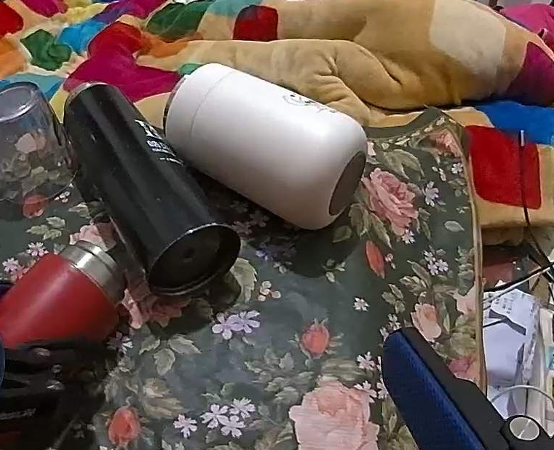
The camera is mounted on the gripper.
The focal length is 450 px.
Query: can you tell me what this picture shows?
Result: a few flasks and a clear container are lying on a dark floral cloth, with a colourful blanket behind them and gripper parts at the edges.
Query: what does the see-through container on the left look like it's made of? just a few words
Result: clear plastic or glass
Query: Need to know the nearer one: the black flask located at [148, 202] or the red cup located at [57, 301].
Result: The red cup
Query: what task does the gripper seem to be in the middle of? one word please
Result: grasping
